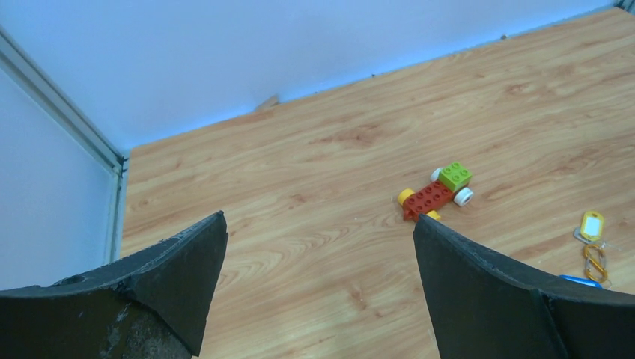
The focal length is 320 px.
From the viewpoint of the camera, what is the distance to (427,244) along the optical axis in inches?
5.10

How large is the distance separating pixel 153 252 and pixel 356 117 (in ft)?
1.81

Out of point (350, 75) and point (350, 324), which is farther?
point (350, 75)

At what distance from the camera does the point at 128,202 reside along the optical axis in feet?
1.83

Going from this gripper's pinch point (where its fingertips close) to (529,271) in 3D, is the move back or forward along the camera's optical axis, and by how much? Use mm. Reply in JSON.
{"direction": "back", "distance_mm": 63}

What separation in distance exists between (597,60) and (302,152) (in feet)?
1.99

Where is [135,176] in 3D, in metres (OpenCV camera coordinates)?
(-0.347, -0.012, 0.593)

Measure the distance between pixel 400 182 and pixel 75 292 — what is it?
1.589ft

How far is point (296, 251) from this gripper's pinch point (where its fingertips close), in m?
0.33

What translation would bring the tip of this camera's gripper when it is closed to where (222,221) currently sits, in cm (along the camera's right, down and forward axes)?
(-4.3, -0.1, -0.7)

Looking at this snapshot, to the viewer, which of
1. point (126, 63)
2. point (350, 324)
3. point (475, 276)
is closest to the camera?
point (475, 276)

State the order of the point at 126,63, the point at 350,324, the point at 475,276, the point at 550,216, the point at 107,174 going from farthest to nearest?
the point at 107,174, the point at 126,63, the point at 550,216, the point at 350,324, the point at 475,276

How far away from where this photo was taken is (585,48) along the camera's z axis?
65.3cm

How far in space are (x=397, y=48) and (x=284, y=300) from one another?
0.54 metres

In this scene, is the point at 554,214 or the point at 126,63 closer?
the point at 554,214

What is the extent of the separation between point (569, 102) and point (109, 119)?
33.03 inches

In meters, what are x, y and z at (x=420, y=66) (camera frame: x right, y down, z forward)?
(0.206, -0.247, 0.684)

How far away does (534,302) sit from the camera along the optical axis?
66mm

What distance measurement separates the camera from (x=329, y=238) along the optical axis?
18.48 inches

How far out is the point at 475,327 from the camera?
0.295 ft

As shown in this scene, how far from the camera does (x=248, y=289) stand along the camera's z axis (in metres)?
0.44

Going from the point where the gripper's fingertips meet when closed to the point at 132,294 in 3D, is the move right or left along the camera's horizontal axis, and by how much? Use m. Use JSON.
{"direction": "left", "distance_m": 0.042}

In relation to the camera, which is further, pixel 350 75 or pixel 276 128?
pixel 350 75

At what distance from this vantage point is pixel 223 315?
42.1 centimetres

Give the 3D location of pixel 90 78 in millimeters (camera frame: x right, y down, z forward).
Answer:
(-391, -174, 537)

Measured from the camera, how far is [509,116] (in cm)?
56.8

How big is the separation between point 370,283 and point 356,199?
0.13 metres
